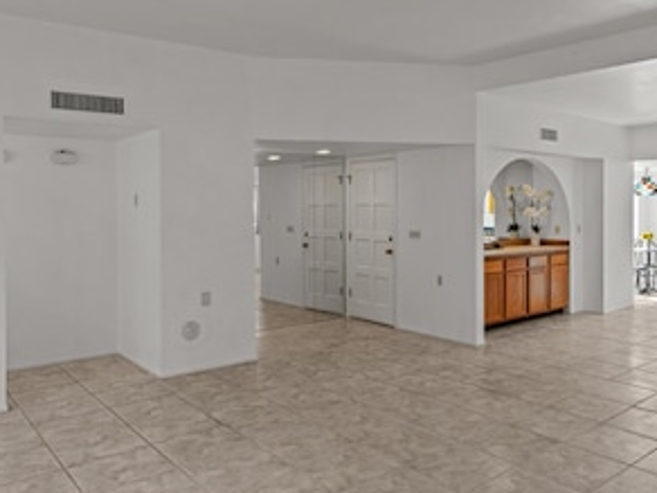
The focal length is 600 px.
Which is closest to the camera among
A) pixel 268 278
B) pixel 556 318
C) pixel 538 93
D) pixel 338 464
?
pixel 338 464

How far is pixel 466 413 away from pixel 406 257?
3104 mm

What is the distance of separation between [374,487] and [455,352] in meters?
3.03

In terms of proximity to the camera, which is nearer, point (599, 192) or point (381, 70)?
point (381, 70)

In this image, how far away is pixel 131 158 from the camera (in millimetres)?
6304

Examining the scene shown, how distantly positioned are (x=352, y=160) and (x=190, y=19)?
3.65m

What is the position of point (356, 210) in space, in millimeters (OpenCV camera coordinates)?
(442, -488, 8123)

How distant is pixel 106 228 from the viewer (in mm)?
6666

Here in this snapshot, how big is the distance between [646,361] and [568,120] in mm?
3255

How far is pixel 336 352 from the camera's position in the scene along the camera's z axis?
21.0ft

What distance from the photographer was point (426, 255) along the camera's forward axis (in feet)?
22.7

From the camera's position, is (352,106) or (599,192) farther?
(599,192)

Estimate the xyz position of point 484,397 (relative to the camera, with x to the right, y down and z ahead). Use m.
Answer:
(1.26, 1.19, 4.66)

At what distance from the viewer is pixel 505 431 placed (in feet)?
12.9

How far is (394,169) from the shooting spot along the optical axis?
7.37m

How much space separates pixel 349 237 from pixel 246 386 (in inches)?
132

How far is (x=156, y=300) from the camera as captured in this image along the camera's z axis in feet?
19.1

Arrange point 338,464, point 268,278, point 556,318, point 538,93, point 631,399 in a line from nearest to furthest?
1. point 338,464
2. point 631,399
3. point 538,93
4. point 556,318
5. point 268,278

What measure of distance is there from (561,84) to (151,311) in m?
4.32

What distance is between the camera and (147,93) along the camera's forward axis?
5.52m

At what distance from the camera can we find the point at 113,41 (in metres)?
5.36

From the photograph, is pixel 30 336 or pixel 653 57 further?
pixel 30 336

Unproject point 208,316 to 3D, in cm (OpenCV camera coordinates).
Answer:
(-102, 63, 594)
